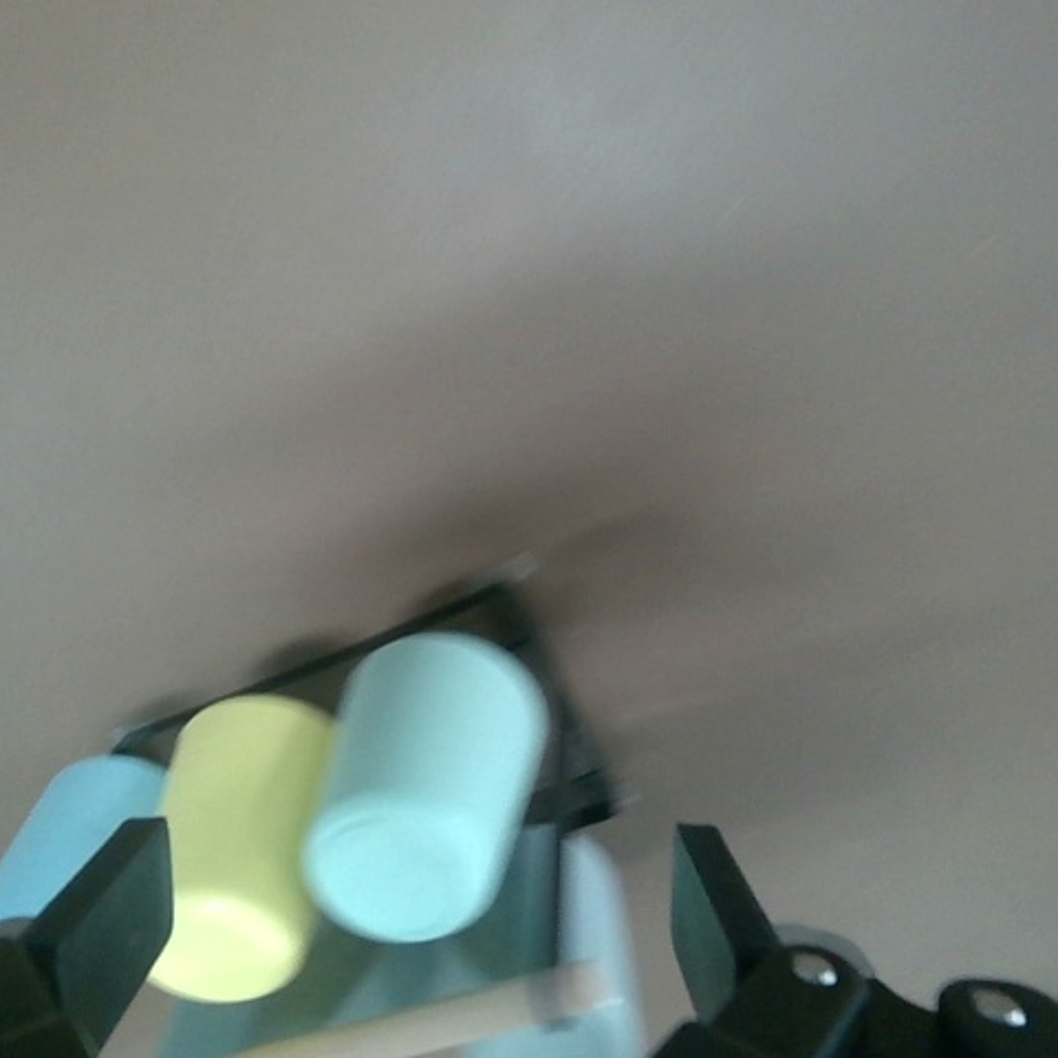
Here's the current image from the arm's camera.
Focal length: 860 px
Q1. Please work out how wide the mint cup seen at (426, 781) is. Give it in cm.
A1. 6.7 centimetres, roughly.

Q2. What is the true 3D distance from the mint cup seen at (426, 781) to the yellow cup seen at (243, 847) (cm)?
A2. Looks like 7.3 centimetres.

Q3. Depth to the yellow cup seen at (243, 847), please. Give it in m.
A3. Roughly 0.285 metres.

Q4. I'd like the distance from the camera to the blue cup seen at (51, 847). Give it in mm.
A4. The camera is 321 millimetres from the blue cup seen at (51, 847).

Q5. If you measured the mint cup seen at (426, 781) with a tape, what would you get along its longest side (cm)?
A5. That's around 10.5 centimetres.

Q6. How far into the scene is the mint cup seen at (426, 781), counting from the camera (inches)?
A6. 10.3 inches.

